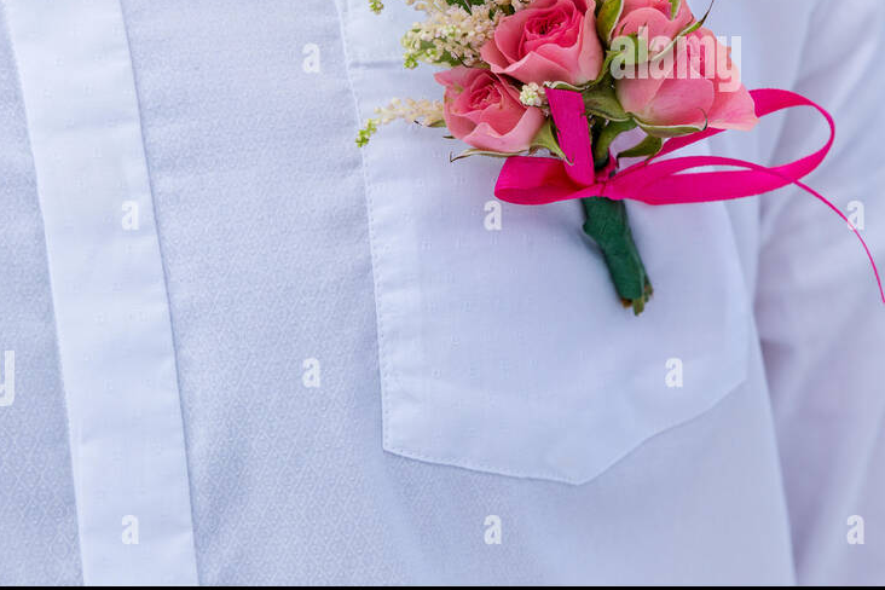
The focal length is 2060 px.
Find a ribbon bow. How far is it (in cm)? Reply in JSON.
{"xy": [659, 167], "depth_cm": 55.1}
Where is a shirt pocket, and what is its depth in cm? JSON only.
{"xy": [524, 296], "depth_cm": 57.0}
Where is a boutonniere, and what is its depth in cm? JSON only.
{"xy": [555, 29], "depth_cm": 52.4}
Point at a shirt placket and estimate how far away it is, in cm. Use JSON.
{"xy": [79, 111], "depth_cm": 53.2}
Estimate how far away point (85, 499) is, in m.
0.521
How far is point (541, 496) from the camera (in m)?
0.574
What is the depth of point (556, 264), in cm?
57.7
